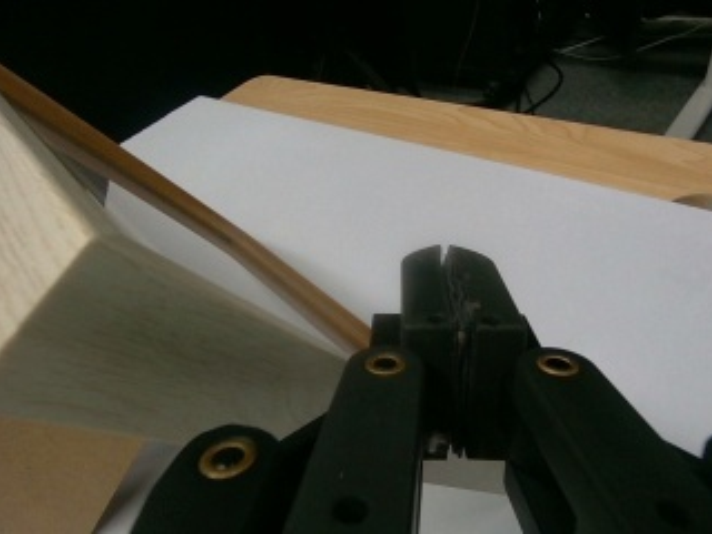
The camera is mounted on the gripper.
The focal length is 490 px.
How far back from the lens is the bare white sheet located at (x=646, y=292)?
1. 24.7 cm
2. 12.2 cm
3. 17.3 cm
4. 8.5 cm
1

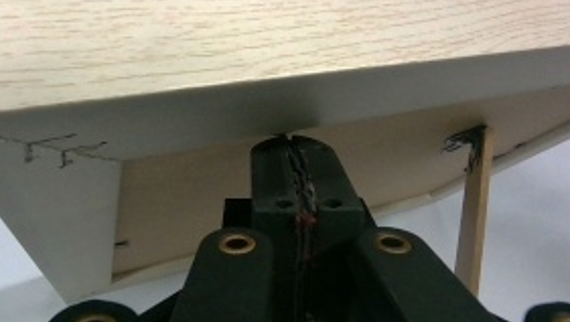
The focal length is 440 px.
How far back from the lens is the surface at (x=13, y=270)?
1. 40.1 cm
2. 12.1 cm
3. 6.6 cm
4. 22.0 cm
4

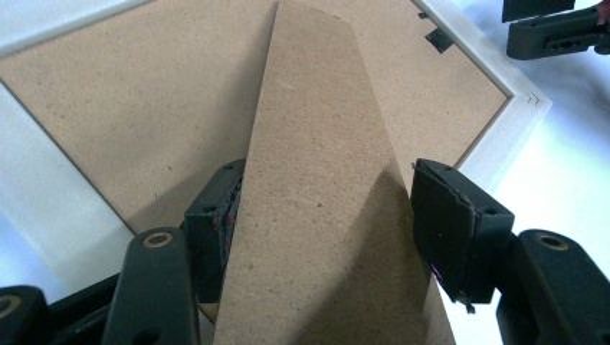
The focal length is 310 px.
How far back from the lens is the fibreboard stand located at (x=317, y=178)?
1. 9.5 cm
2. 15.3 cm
1

